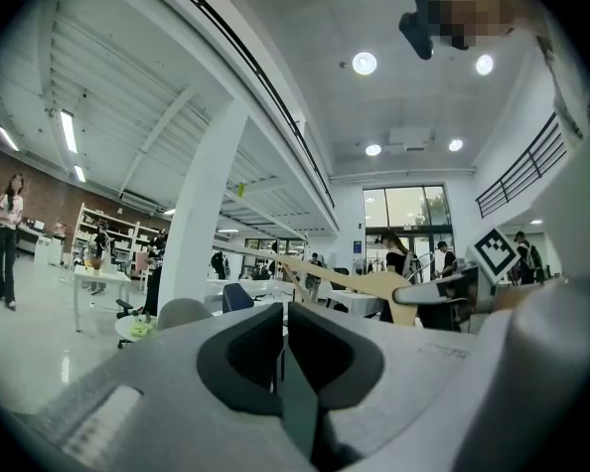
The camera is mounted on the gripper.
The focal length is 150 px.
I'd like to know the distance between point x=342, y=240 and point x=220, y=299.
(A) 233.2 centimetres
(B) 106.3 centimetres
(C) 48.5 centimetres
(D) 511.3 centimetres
D

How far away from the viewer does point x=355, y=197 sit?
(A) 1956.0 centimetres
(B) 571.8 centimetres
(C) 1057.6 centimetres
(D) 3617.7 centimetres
B

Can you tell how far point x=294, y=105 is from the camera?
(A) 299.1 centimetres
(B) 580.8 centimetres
A

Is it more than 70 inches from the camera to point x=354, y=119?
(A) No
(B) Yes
B

